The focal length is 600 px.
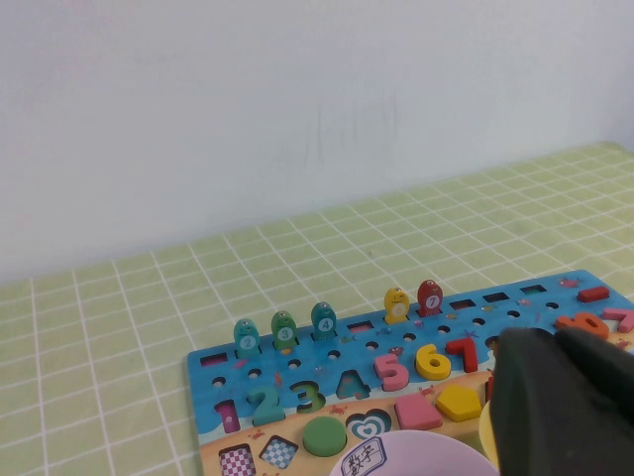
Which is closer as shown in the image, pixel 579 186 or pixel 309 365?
pixel 309 365

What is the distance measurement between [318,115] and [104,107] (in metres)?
0.271

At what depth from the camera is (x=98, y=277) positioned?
73.7cm

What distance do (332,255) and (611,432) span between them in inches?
26.77

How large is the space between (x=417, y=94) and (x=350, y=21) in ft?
0.500

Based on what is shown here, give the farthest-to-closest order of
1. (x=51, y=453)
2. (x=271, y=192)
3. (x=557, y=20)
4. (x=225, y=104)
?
(x=557, y=20) → (x=271, y=192) → (x=225, y=104) → (x=51, y=453)

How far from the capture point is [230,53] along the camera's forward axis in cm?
72.6

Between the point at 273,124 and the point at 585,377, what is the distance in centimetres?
72.7

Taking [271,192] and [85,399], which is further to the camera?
[271,192]

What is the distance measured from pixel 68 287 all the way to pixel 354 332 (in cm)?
35.5

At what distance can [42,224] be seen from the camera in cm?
72.6

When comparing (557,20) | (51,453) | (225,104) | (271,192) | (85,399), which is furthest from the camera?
(557,20)

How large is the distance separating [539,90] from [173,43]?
56.9 cm

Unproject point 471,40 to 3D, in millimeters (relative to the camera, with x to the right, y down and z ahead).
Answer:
(215, -290, 857)

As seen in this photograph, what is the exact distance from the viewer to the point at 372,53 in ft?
2.636

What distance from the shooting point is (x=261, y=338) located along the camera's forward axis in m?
0.602

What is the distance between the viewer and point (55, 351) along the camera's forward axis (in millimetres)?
611

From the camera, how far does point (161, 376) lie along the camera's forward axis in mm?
568

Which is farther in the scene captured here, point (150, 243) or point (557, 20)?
point (557, 20)

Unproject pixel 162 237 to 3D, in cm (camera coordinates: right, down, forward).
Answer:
(-20.5, -1.0, 79.7)

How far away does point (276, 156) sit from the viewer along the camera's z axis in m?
0.812

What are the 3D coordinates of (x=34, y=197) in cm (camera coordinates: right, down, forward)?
(-33.1, -5.5, 70.9)

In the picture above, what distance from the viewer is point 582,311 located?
61.3 centimetres
